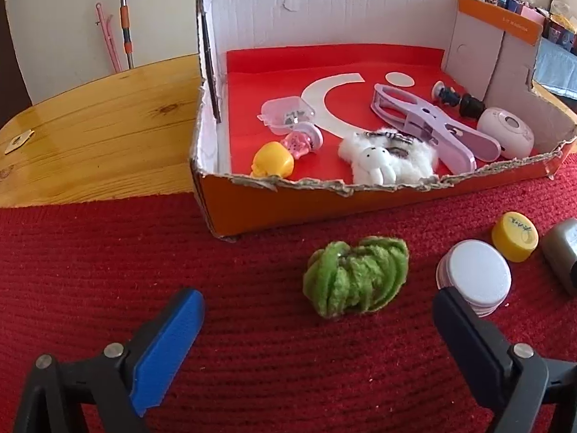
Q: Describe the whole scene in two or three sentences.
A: A red ribbed cloth covers part of a wooden table, and a green knitted item, a white-lidded round container and a small yellow cap lie on it. Behind them is an open cardboard box with a red inside, holding a purple clip, a fluffy white toy, a yellow toy and other small things. The dark jaws of a gripper reach in from the bottom corners, and the left one has a blue pad.
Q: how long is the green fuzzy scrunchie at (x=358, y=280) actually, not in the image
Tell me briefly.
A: About 0.041 meters.
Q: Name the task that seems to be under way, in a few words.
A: Picking up small items, perhaps to put in the box
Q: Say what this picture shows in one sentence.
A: A two-jawed gripper is held open near a green knitted item on a red ribbed cloth, with an open box of small objects behind it.
